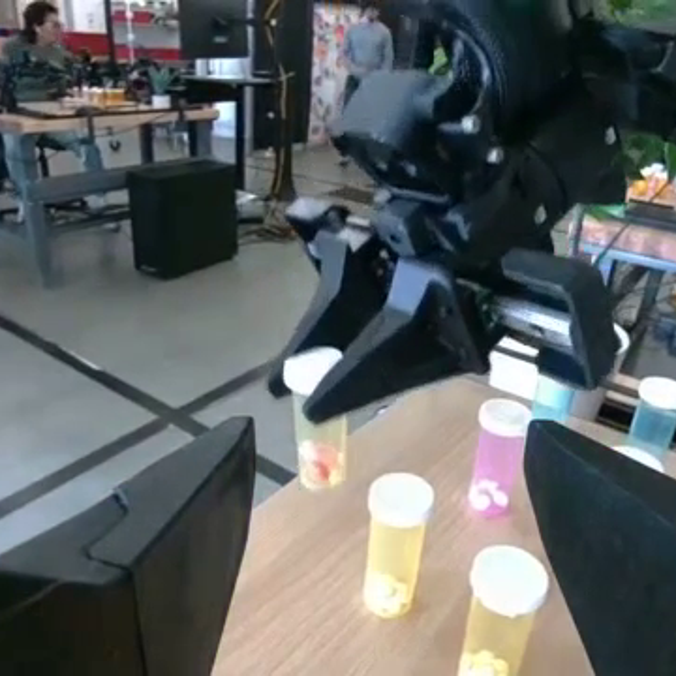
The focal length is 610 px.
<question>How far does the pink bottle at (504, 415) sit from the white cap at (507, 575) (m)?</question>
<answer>0.113</answer>
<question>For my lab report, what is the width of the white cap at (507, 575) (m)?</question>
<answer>0.026</answer>
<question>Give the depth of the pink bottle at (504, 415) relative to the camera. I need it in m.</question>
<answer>0.318</answer>
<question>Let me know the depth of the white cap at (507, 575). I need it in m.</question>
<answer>0.217</answer>
